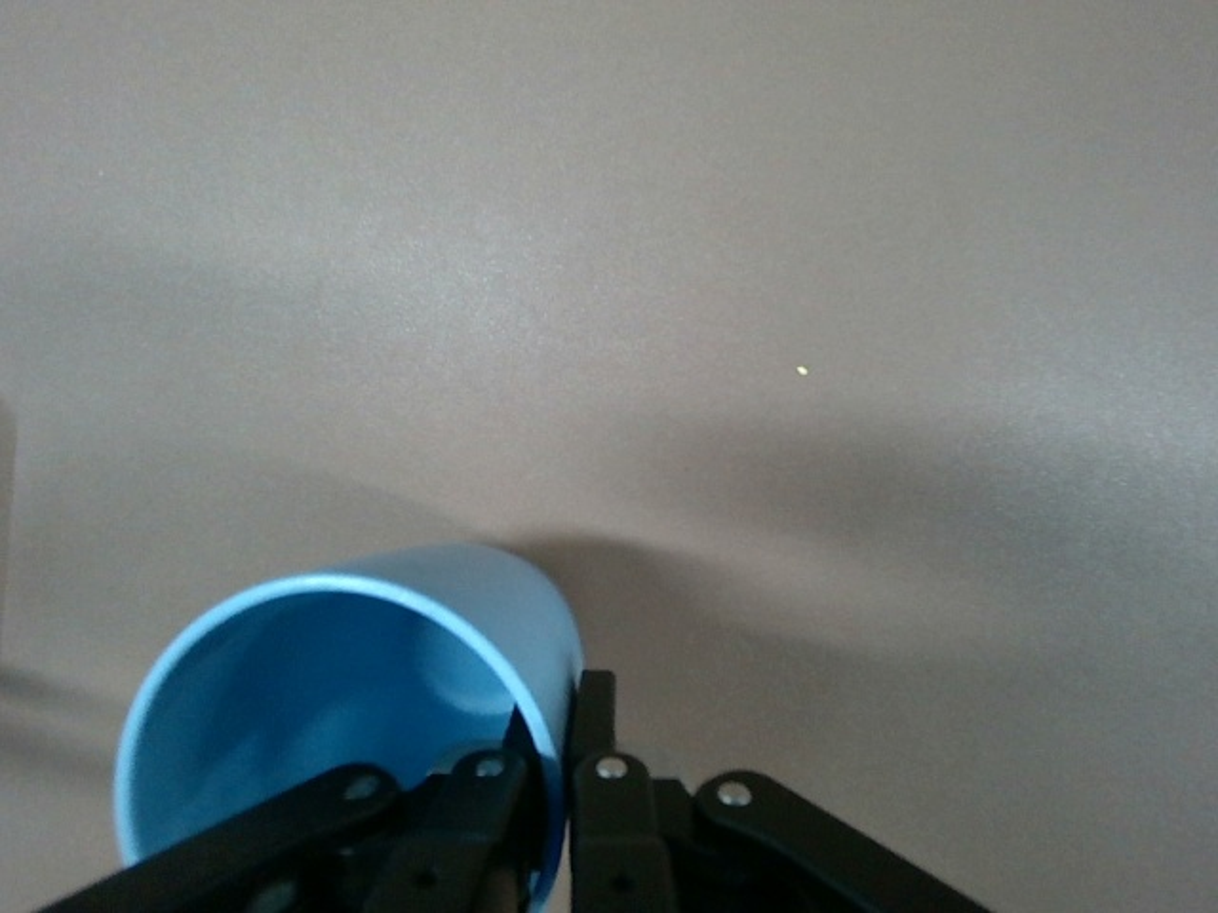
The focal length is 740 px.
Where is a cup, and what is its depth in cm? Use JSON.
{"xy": [394, 660], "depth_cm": 20.9}
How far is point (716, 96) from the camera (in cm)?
21.4
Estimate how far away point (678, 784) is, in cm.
12.6
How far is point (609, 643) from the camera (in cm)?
23.6
